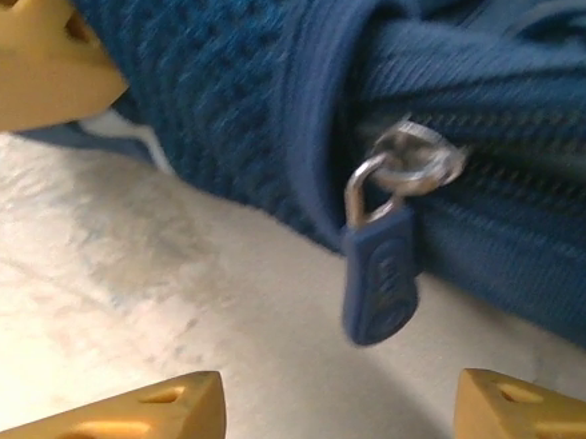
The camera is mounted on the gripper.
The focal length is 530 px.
From where this photo was taken, how far away is the surface at column 119, row 52? Answer: About 3.1 in.
quick check: the surface at column 491, row 103 or the surface at column 28, row 258 closer to cam? Answer: The surface at column 491, row 103.
Is the surface at column 297, row 154 located more distant from the camera compared to the surface at column 236, row 307? Answer: No.
The surface at column 43, row 376 or the surface at column 74, row 4, which one's closer? Answer: The surface at column 74, row 4.
I'm wondering how far the surface at column 297, row 154 is from the surface at column 236, row 307. Answer: About 4.8 in.
